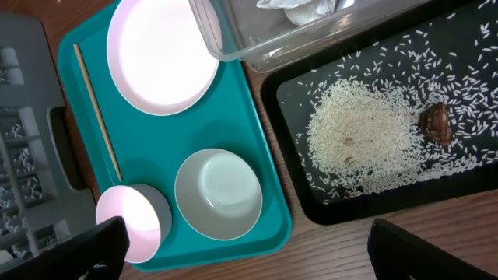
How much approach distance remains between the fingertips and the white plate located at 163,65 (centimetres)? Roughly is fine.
31
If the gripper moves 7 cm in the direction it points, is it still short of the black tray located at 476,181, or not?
yes
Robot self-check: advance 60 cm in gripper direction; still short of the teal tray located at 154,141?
no
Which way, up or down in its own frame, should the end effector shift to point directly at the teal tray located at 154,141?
down
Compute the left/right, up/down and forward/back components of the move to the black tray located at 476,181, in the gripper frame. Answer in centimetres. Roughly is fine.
right 24, down 8, forward 15
